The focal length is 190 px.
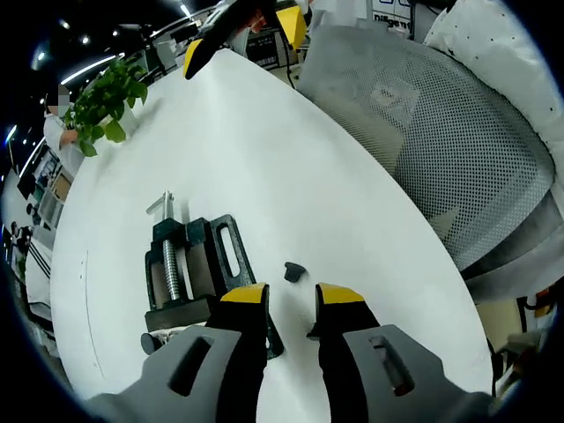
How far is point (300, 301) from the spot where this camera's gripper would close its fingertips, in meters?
0.038

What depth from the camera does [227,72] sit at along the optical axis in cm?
53.7

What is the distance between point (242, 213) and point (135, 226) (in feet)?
0.634

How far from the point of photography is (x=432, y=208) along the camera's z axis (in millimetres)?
176

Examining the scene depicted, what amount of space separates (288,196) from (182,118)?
1.246 feet

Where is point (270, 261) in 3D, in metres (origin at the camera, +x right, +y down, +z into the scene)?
(-0.016, 0.053, 0.168)

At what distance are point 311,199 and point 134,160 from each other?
0.432 m

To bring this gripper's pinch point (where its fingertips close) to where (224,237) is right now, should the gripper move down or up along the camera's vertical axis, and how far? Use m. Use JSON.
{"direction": "up", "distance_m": 0.024}

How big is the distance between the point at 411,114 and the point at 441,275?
19.3cm

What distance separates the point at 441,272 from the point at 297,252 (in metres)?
0.149

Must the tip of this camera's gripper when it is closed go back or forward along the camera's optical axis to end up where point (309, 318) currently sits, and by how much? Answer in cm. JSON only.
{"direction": "forward", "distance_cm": 2.0}

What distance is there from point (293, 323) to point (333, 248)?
0.077 m

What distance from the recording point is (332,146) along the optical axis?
0.235m

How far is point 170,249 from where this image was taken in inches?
5.88

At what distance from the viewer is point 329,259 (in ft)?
0.526

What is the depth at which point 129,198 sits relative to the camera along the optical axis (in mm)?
258

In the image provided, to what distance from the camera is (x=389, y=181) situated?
0.194 m

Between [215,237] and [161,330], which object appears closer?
[161,330]

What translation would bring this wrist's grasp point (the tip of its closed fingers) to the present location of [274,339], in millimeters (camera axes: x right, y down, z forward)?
(-15, 53, 9)

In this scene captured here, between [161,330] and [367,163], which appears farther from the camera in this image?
[367,163]

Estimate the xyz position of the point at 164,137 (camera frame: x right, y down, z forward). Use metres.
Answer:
(-0.289, -0.155, 0.345)

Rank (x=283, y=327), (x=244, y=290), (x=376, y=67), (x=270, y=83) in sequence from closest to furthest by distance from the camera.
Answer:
(x=244, y=290) → (x=283, y=327) → (x=376, y=67) → (x=270, y=83)

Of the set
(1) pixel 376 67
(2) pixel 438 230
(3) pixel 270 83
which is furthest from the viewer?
(3) pixel 270 83

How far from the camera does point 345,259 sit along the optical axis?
0.158 meters

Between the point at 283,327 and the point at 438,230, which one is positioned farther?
the point at 438,230

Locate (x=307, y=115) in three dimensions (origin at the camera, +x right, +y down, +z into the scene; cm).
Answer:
(3.2, -14.9, 28.5)

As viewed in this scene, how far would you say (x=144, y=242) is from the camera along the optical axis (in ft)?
0.659
